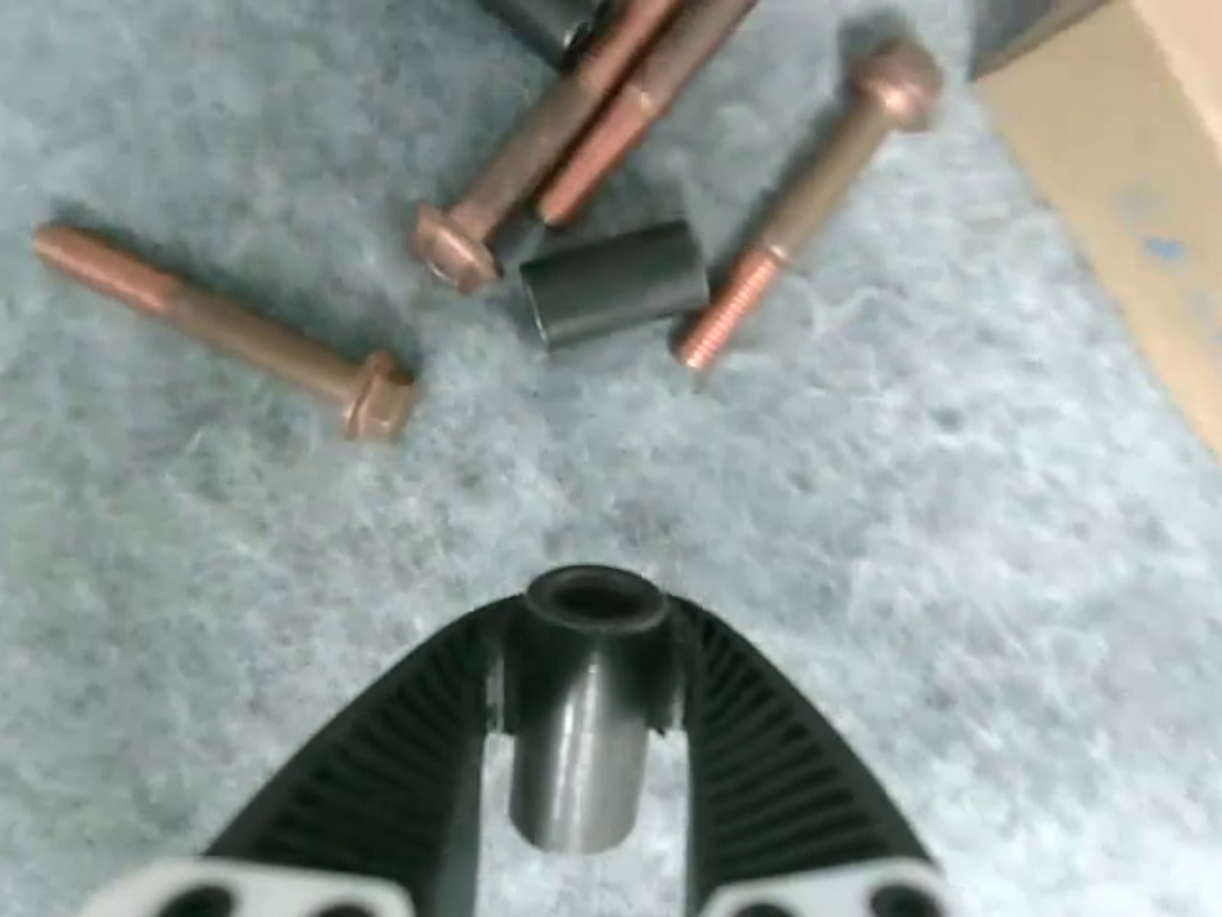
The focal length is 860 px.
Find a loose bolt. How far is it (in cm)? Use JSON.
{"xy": [231, 325], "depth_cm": 16.2}
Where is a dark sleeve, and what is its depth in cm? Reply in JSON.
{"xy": [577, 767], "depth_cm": 11.4}
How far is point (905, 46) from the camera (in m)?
0.165
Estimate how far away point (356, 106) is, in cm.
16.5
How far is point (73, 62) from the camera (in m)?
0.158
